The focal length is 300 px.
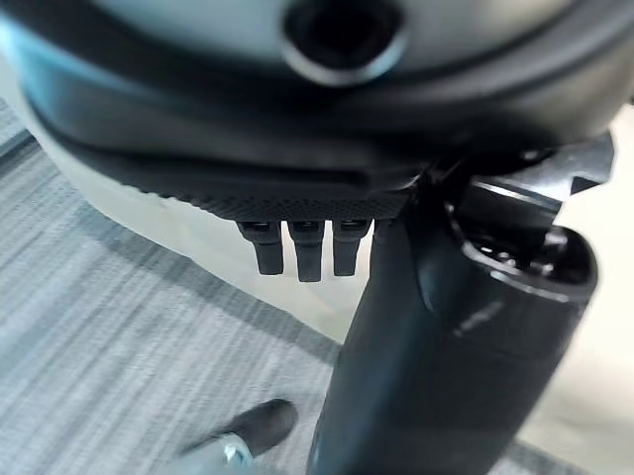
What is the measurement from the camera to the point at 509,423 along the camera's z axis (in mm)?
72

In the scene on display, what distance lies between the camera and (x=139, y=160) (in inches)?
2.37

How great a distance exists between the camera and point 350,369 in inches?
3.59

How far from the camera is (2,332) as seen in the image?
1.685 ft

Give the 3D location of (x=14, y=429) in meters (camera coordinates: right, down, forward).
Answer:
(-0.507, 0.291, 0.465)

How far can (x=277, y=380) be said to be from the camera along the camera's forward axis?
0.574m

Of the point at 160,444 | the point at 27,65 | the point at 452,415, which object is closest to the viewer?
the point at 27,65

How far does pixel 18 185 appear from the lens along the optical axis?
0.613 meters

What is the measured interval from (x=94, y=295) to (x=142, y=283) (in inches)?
3.21

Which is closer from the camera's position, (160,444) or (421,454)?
(421,454)

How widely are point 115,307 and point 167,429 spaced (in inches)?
9.55

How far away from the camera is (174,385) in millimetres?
537

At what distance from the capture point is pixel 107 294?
0.572 meters

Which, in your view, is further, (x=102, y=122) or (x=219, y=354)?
(x=219, y=354)

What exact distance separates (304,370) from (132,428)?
0.301 meters

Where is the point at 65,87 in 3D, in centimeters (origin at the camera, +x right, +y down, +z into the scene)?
(-4.5, -2.7, 5.0)

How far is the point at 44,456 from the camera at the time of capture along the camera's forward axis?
1.520 ft

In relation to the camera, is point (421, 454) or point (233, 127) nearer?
point (233, 127)

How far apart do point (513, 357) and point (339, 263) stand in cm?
9.6

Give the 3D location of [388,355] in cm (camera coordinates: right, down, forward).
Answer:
(1.5, 2.7, 7.6)

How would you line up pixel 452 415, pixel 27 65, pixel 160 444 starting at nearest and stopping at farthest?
pixel 27 65 → pixel 452 415 → pixel 160 444

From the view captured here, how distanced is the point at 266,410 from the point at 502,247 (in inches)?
20.71

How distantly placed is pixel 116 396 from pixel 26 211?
1.376ft
